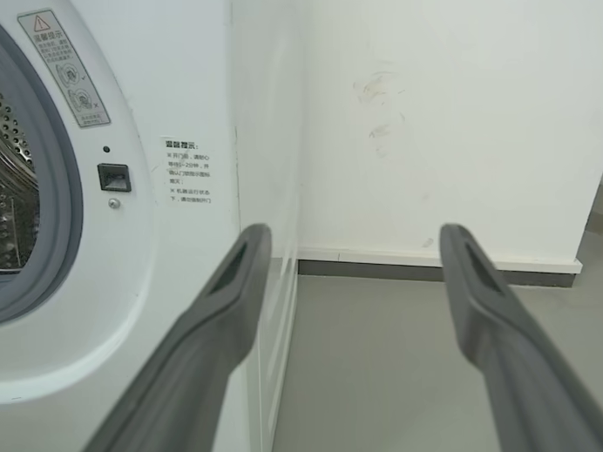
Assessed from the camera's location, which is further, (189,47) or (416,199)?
(416,199)

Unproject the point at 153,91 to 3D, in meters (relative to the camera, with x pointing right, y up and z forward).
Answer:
(-0.099, 0.091, 0.297)

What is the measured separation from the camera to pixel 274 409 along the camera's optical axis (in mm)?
691

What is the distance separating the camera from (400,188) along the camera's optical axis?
972 millimetres

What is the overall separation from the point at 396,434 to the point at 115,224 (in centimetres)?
55.9

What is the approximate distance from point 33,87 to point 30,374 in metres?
0.30

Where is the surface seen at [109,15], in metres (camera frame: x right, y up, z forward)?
(-0.121, 0.133, 0.278)

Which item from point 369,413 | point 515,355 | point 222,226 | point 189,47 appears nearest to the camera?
point 515,355

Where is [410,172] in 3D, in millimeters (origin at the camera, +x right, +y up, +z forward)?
(246, 123, 952)

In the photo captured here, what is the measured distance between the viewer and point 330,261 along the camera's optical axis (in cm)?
107.1

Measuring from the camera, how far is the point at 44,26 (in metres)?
0.30

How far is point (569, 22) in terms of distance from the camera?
77.3 cm

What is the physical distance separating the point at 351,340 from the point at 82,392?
55.1 cm

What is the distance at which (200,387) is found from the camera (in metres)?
0.07

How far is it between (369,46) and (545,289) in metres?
0.74

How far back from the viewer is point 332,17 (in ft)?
2.75

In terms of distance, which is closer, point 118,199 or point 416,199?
point 118,199

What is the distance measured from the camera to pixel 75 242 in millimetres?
386

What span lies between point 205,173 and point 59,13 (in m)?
0.14

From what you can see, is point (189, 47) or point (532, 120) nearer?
point (189, 47)

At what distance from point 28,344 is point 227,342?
45.7 cm

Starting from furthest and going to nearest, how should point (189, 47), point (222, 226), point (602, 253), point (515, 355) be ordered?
point (602, 253) > point (222, 226) > point (189, 47) > point (515, 355)

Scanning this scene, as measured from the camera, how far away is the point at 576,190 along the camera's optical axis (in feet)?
3.00
